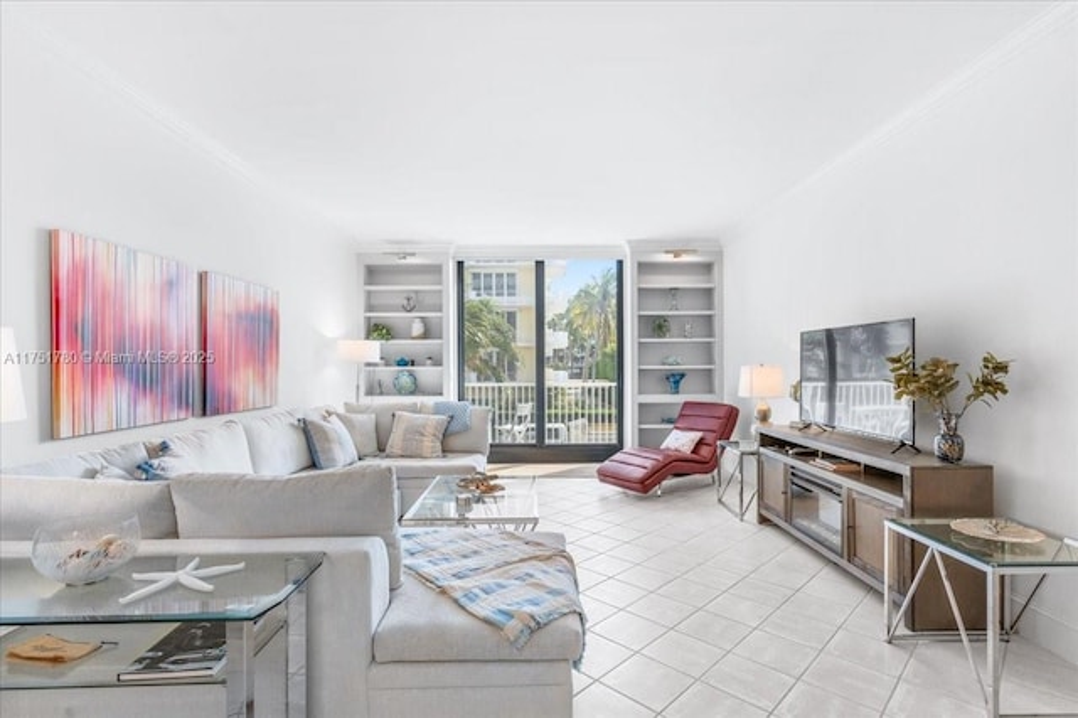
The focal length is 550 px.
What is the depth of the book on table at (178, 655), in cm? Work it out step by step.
Endpoints: (116, 674), (220, 670)
Real span: about 26.9 cm
Span in pixels = sqrt((220 - 116)^2 + (674 - 670)^2) = 104 px
Depth = focal length * real span / span in pixels = 550 * 26.9 / 104 = 142.3 cm
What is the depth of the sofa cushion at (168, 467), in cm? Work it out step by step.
Endpoints: (140, 474), (196, 460)
Real span: about 27.7 cm
Span in pixels = sqrt((196 - 140)^2 + (474 - 460)^2) = 58 px
Depth = focal length * real span / span in pixels = 550 * 27.7 / 58 = 262.7 cm
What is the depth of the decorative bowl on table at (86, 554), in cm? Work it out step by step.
Endpoints: (30, 554), (140, 542)
Real span: about 30.0 cm
Span in pixels = sqrt((140 - 30)^2 + (554 - 542)^2) = 111 px
Depth = focal length * real span / span in pixels = 550 * 30.0 / 111 = 148.6 cm
